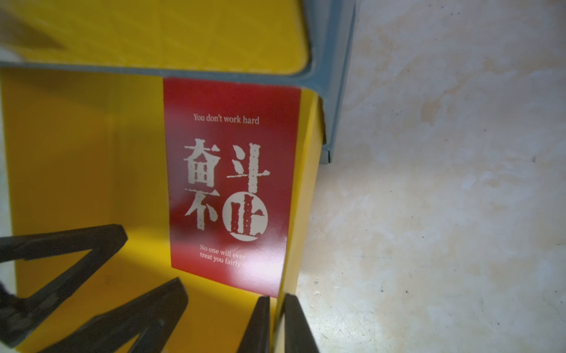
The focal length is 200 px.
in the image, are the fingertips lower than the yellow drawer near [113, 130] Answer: yes
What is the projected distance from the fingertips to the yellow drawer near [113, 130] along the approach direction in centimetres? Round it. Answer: 11
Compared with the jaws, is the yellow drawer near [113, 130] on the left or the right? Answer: left
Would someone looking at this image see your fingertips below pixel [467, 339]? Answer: no
